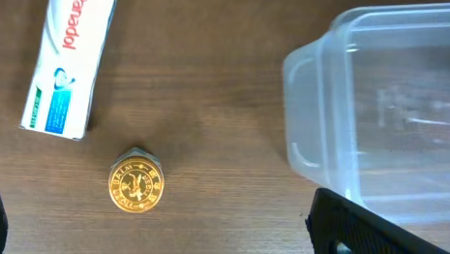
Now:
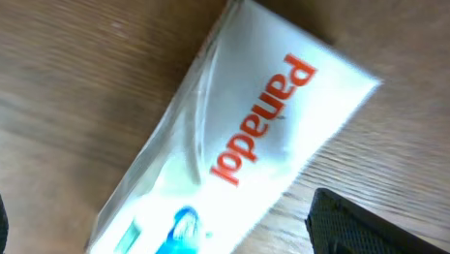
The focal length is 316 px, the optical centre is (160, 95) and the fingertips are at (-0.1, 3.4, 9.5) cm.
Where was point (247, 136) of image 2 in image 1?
[72, 27]
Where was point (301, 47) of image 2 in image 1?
out of view
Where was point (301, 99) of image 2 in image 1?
[86, 6]
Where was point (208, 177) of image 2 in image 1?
[62, 49]
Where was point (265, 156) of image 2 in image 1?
[83, 33]
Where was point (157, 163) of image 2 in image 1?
[40, 53]
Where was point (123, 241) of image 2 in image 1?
[35, 102]
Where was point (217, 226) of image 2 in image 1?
[75, 73]
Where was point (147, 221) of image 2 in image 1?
[43, 83]
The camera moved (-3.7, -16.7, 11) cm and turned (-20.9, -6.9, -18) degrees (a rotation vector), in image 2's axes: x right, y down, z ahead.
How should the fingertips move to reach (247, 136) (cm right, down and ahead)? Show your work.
Same point in image 1: (72, 27)
Lens distortion: small
With the camera's turn undone = (72, 27) rotated by (20.9, 6.9, 18) degrees = (149, -129)
Disparity in y = -129 - 136 = -265 px
Pixels from centre = -129 - 95 = -224 px
Depth = (focal length * move down - pixels from centre * move ahead) / disparity = (316 * (-16.7) - (-224) * 11) / (-265) = (-5277.2 - (-2464)) / (-265) = -2813.2 / (-265) = 10.6 cm
Right of the camera = (x - centre x) * depth / focal length = (247 - 160) * 10.6 / 316 = 2.9 cm
Down from the camera = (y - centre y) * depth / focal length = (136 - 95) * 10.6 / 316 = 1.4 cm
From the fingertips = (right, down, depth) - fingertips = (2.9, 1.4, 10.6) - (-0.1, 3.4, 9.5) = (3.0, -2.0, 1.1) cm
Between the fingers? no
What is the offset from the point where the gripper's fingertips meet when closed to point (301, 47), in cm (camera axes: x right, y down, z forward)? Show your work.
Same point in image 1: out of view, so can't triangulate
Estimated depth ~ 9.7 cm
Right of the camera = (x - centre x) * depth / focal length = (301 - 160) * 9.7 / 316 = 4.3 cm
Down from the camera = (y - centre y) * depth / focal length = (47 - 95) * 9.7 / 316 = -1.5 cm
From the fingertips = (right, down, depth) - fingertips = (4.3, -1.5, 9.7) - (-0.1, 3.4, 9.5) = (4.4, -4.9, 0.2) cm
Between the fingers? no
